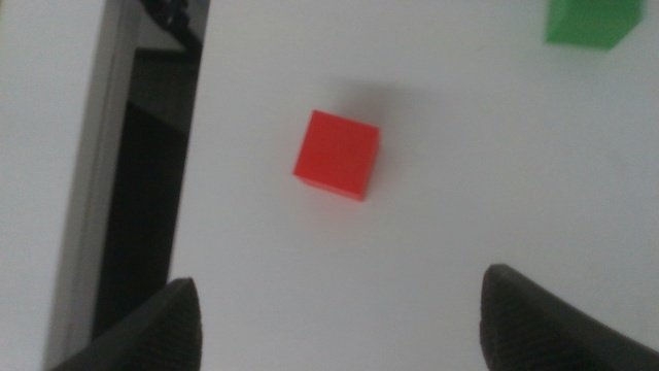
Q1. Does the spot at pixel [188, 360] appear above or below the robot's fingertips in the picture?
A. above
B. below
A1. B

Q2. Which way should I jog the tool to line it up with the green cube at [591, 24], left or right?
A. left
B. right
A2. B

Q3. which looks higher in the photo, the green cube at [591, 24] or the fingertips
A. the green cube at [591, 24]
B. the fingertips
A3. A

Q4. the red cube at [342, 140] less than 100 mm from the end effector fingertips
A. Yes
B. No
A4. B

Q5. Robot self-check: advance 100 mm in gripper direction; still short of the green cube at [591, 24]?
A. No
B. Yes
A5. B

